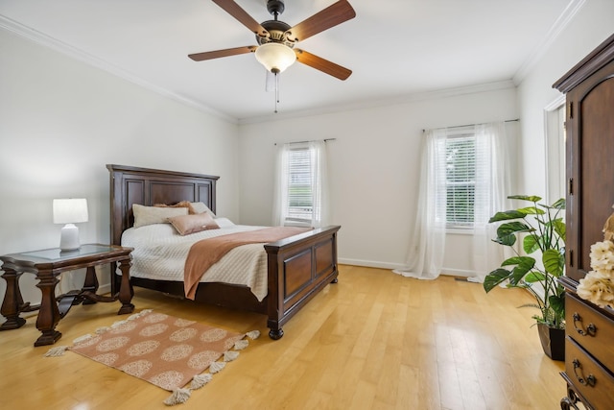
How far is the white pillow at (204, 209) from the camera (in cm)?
387.2
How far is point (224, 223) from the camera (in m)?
3.980
